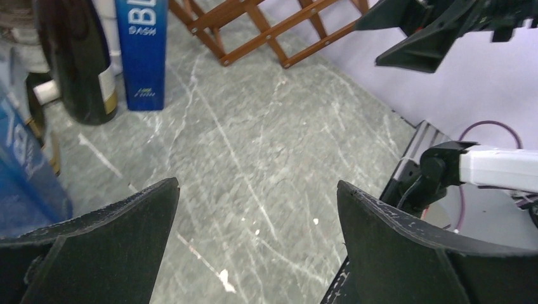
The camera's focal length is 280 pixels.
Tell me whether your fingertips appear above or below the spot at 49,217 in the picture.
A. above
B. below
A. above
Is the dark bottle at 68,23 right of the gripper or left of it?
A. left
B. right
A. left
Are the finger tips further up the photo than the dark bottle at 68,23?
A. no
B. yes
A. no
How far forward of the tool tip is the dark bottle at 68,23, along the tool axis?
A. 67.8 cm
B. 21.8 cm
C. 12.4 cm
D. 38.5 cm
B. 21.8 cm
